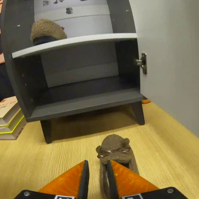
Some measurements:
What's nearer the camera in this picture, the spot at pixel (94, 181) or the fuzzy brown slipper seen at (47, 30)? The spot at pixel (94, 181)
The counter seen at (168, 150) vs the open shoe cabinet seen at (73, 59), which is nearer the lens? The counter
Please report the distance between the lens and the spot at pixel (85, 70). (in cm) 55.0cm
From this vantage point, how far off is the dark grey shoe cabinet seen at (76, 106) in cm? 32.7cm
